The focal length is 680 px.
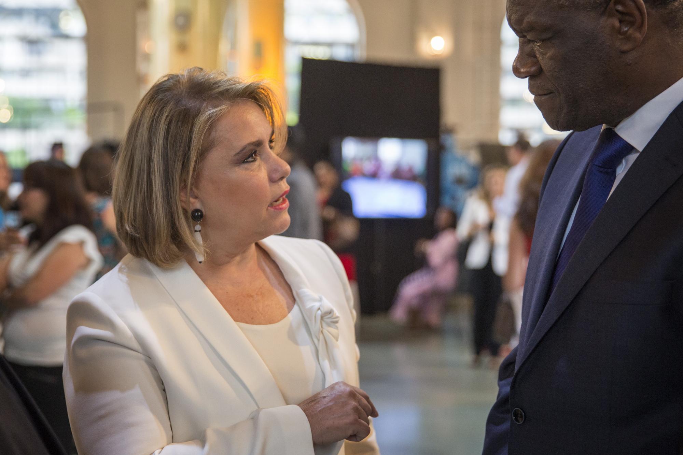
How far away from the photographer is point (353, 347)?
72.5 inches

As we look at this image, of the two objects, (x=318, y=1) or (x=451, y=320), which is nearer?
(x=451, y=320)

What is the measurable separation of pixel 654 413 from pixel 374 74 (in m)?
3.92

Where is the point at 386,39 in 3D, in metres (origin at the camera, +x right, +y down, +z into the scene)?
(0.96, -4.03, 14.52)

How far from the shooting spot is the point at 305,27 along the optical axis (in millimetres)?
15133

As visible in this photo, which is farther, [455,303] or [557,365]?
[455,303]

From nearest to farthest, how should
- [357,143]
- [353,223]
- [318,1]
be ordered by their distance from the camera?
[353,223]
[357,143]
[318,1]

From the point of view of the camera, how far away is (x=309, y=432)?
1481mm

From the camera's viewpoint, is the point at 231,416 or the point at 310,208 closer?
the point at 231,416

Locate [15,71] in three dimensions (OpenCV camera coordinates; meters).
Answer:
(-7.08, -3.39, 14.67)

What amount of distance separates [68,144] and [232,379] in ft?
44.6

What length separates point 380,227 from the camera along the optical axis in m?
9.49

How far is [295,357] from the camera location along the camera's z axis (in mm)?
1666

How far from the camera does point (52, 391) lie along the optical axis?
10.3 ft

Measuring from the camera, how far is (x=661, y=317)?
1128mm

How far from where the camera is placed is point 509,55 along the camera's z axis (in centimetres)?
1466

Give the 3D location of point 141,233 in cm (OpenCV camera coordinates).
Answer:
(-47, 2, 160)

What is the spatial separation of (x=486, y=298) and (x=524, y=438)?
516 cm

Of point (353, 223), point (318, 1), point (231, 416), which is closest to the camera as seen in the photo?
point (231, 416)

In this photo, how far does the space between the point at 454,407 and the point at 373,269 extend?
4.36 m

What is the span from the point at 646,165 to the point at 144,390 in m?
1.10

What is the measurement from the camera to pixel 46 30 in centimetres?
1458

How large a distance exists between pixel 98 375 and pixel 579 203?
106 cm
